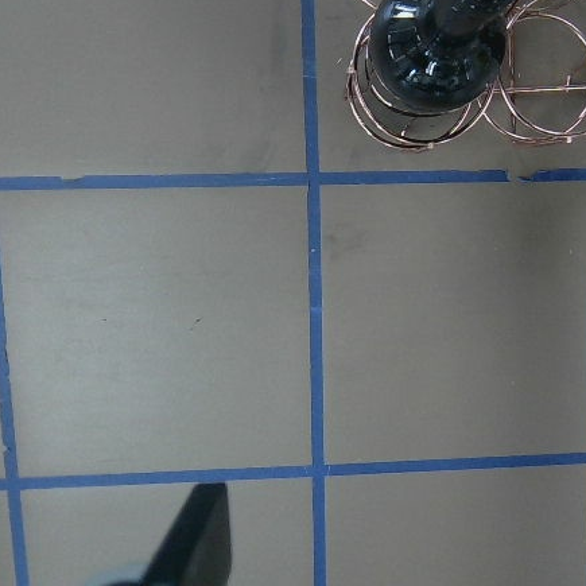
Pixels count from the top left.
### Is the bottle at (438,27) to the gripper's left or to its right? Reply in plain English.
My answer: right.

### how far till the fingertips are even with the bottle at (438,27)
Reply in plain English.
Something like 132 millimetres.

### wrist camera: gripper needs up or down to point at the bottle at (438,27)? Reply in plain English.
Camera frame says up.

